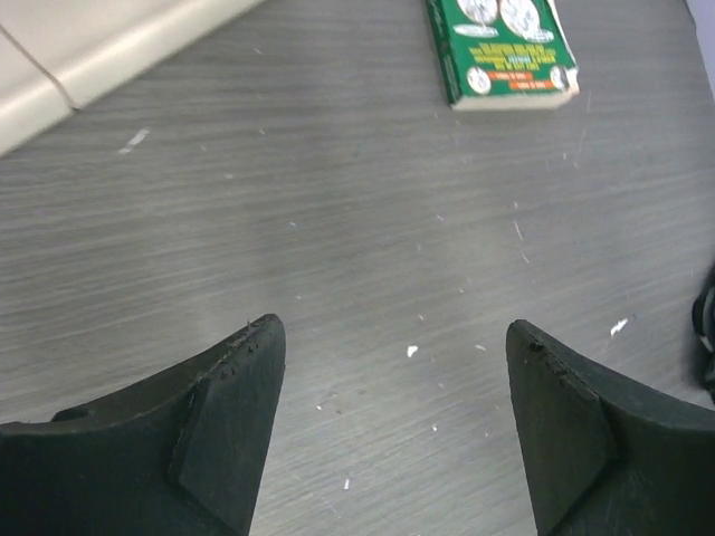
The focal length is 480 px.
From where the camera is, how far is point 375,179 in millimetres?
383

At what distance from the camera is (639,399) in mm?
78

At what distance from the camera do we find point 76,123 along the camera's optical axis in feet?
1.028

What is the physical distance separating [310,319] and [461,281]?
0.134 m

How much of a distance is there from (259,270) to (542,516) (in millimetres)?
262

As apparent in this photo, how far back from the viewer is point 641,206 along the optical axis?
49.7 cm

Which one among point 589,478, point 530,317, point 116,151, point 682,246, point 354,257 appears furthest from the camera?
point 682,246

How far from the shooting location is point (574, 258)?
0.449 metres

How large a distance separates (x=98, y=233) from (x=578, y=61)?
476 millimetres

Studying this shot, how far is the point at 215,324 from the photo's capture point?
324 millimetres

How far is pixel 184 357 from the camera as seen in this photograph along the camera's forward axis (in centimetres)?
31.5

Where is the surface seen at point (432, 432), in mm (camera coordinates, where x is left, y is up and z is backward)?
(-59, -127, -368)

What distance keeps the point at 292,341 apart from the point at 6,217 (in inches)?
7.12

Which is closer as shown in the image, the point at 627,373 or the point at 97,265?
the point at 97,265

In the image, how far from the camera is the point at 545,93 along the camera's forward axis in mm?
429

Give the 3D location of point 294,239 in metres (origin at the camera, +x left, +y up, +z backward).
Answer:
(0.044, 0.020, -0.352)

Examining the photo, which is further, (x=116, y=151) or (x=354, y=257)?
(x=354, y=257)

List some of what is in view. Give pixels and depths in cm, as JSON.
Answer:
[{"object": "green book", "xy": [505, 50], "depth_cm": 42.2}]
